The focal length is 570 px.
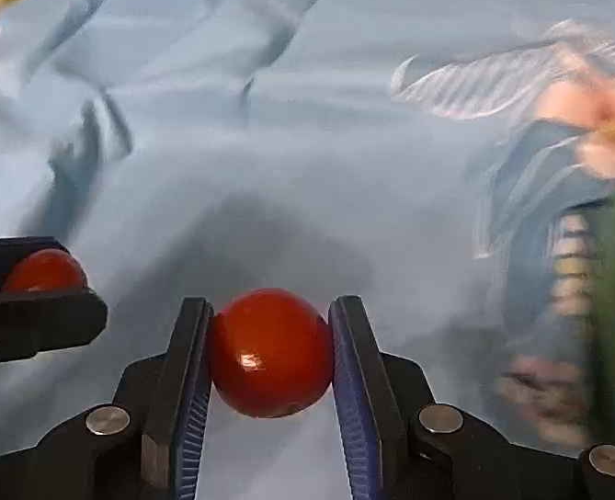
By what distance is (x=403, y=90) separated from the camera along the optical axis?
0.29 meters

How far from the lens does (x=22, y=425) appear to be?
0.24 metres

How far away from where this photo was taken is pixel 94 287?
28.7 centimetres

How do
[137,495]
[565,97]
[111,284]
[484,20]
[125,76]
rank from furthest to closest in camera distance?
1. [125,76]
2. [484,20]
3. [111,284]
4. [565,97]
5. [137,495]

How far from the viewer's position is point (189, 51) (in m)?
0.36

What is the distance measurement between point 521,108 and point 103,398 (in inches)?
9.68

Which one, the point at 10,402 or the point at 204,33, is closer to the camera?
the point at 10,402

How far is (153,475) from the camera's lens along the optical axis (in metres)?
0.07

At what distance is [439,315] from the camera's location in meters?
0.23

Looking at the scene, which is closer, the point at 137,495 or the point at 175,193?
the point at 137,495

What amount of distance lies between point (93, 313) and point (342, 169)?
17.2cm

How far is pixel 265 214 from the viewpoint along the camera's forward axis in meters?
0.29

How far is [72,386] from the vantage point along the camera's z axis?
0.823 feet

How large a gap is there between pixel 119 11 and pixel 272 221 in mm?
310

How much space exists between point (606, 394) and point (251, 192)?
20.4cm

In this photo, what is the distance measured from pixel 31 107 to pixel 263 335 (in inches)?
13.97

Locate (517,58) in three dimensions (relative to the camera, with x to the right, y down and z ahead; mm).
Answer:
(111, -97, 269)

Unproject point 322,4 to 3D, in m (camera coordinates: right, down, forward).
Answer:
(0.013, -0.182, 0.394)

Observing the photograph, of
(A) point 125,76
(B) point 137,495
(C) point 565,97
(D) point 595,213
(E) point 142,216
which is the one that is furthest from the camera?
(A) point 125,76

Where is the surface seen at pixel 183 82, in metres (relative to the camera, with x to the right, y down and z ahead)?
(-0.075, -0.101, 0.327)

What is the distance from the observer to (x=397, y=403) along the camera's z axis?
0.291ft

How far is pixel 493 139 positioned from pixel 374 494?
0.23 metres
